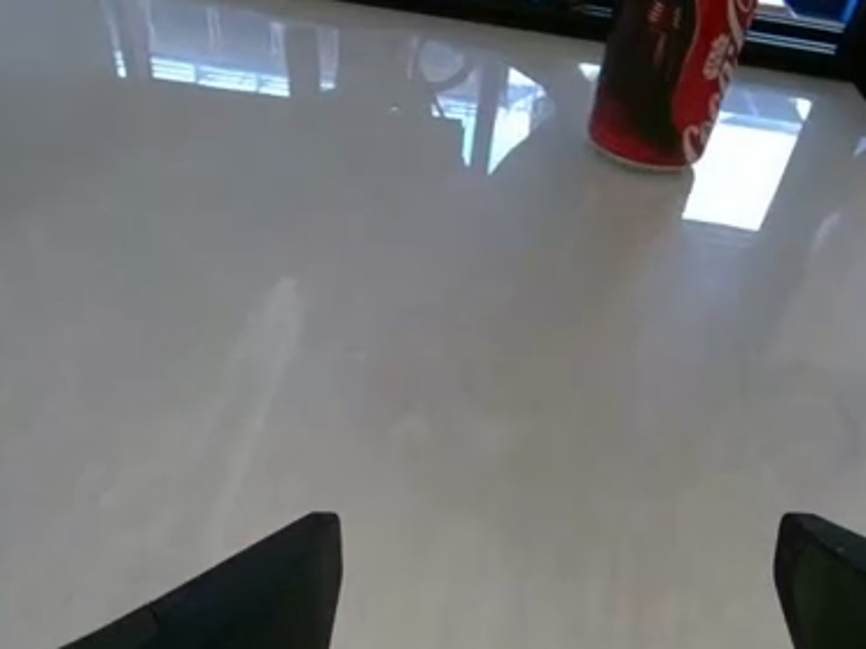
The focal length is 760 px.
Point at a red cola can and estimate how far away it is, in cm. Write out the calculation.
Position in the image: (678, 36)
Opposite edges: (604, 52), (726, 85)
Size in the image = √((726 − 604)² + (85 − 52)²) = 126 px
Real size ≈ 6.3 cm
Depth = focal length × real size / size in the image = 760 × 6.3 / 126 = 38.0 cm
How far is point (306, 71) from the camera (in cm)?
45.1
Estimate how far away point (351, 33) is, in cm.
50.2
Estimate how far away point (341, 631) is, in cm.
20.3
